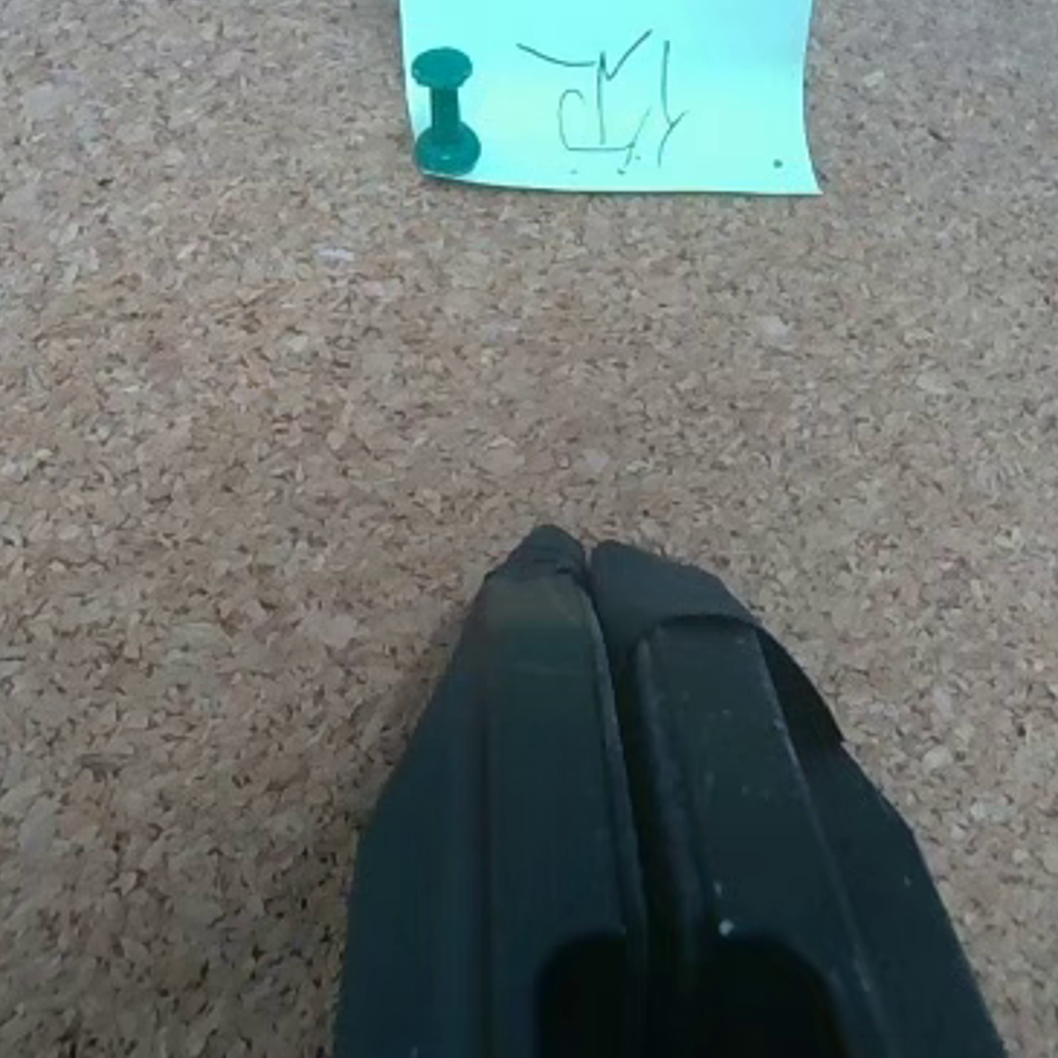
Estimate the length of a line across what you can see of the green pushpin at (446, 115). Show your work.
Real size: about 1.4 cm
Opposite edges: (444, 47), (448, 175)
Apparent size = sqrt((448 - 444)^2 + (175 - 47)^2) = 128 px
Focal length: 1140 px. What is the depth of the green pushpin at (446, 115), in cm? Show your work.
Depth = focal length * real size / apparent size = 1140 * 1.4 / 128 = 12.5 cm
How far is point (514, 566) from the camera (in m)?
0.105
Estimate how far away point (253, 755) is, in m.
0.095
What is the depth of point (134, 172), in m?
0.128
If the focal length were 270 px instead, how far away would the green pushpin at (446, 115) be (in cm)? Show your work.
Depth = focal length * real size / apparent size = 270 * 1.4 / 128 = 3.0 cm
